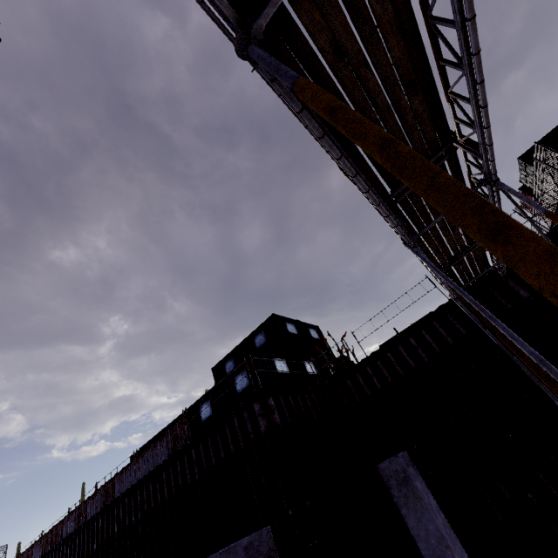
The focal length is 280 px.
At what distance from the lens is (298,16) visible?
2516 millimetres

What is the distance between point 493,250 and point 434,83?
3.92 metres

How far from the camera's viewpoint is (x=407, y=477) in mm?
6117

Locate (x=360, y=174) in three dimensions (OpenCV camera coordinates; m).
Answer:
(1.00, -1.28, 3.44)

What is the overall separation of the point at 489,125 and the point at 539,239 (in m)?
3.78

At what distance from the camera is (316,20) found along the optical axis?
2586 millimetres

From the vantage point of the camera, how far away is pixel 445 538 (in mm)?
5465

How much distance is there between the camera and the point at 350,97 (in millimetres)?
3229

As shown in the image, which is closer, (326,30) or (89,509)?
(326,30)

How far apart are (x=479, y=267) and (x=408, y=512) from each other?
270 inches

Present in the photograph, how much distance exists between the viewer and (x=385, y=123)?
3.66 meters

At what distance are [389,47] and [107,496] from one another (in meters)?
24.9

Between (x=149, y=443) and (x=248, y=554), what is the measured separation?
16.8m

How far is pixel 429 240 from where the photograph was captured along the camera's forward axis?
20.5 feet

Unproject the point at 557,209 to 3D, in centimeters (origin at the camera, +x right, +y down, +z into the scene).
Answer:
(855, -213, 856)

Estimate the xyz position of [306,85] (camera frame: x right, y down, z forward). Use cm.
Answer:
(14, -95, 137)

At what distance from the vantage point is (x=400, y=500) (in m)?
6.09

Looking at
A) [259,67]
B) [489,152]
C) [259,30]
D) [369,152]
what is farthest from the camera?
[489,152]

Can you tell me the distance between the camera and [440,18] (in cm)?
273

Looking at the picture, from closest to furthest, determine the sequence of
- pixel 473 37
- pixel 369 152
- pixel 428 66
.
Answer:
pixel 369 152 → pixel 473 37 → pixel 428 66

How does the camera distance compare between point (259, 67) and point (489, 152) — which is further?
point (489, 152)

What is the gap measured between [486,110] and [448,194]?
3473 millimetres
